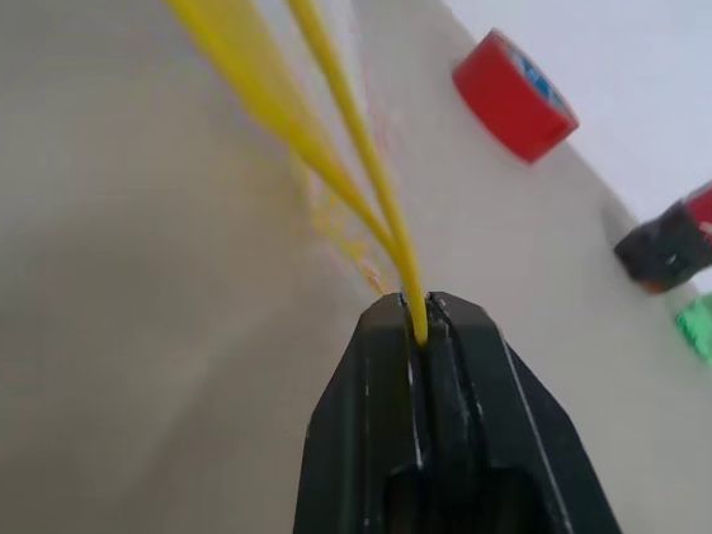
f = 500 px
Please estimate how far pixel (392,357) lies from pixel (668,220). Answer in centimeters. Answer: 40.7 cm
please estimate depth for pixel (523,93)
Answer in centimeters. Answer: 36.9 cm
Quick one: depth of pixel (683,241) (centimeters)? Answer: 37.6 cm
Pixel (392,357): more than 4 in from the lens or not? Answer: no
